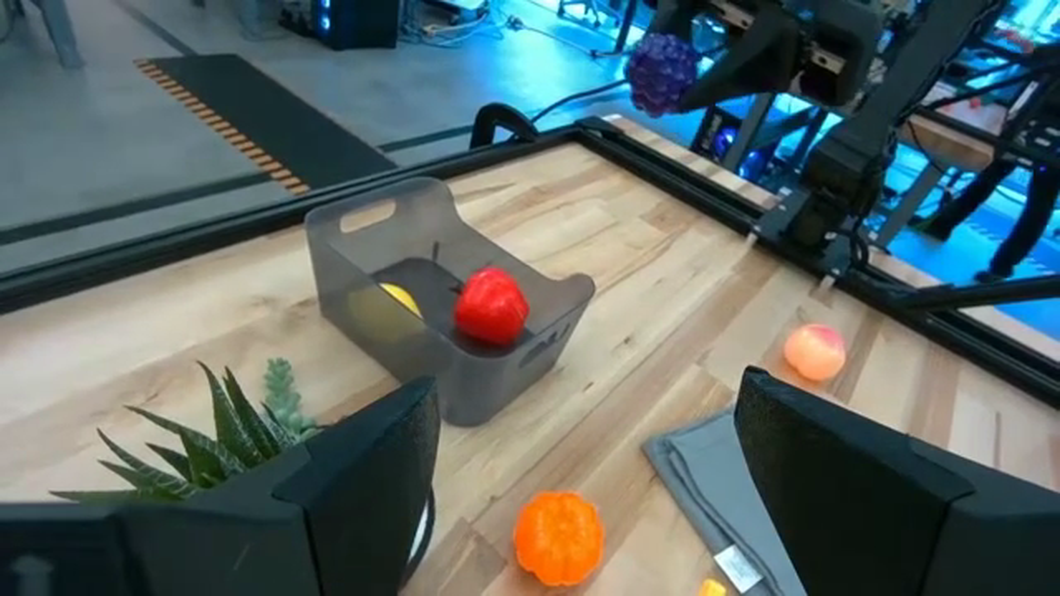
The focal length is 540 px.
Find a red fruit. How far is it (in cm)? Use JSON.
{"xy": [491, 312], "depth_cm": 41.9}
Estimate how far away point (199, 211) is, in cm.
195.4
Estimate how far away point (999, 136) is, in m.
1.556
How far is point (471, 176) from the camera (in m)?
0.668
